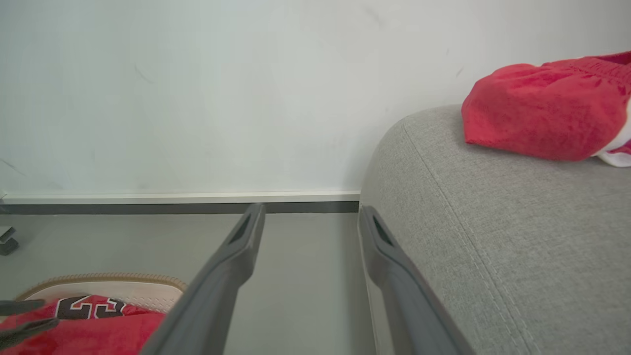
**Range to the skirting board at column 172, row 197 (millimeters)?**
613 millimeters

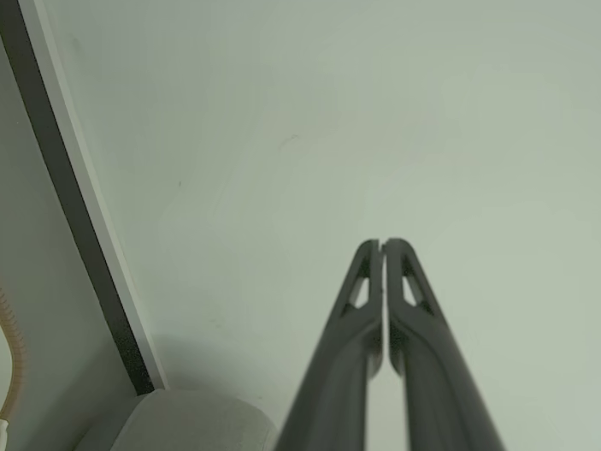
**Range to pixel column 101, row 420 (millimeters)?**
743 millimeters

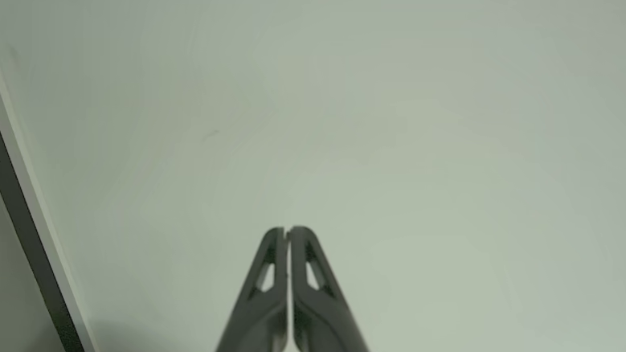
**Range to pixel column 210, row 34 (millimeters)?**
538 millimeters

